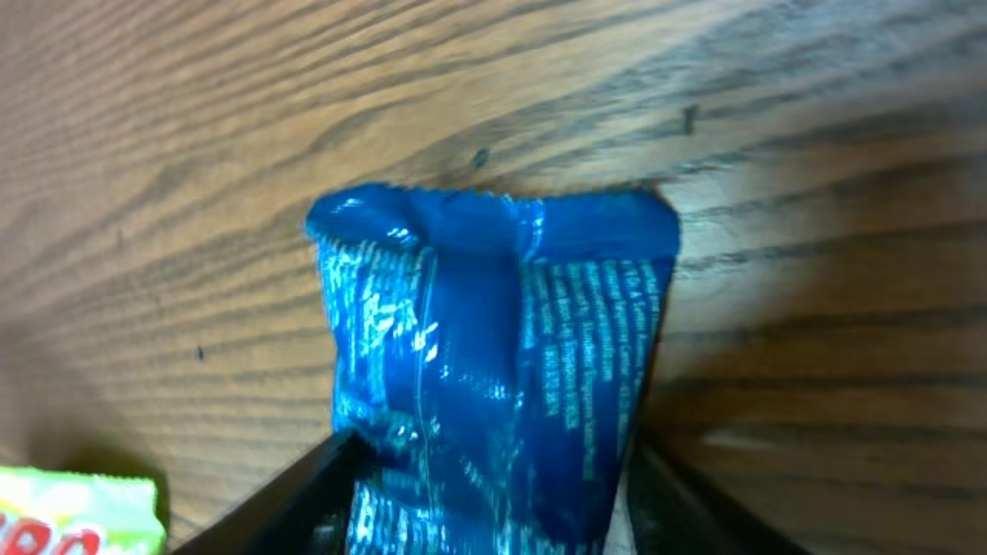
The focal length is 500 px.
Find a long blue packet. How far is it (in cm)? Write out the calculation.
Location: (495, 292)
Edge pixels: (336, 369), (645, 369)
Size in the image = 645 − 336 = 309 px
Real size ≈ 5.6 cm
Distance from the camera = focal length × real size / size in the image = 500 × 5.6 / 309 = 9.1 cm
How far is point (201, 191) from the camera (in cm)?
15.0
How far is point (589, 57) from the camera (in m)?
0.091
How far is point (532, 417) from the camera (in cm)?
8.0
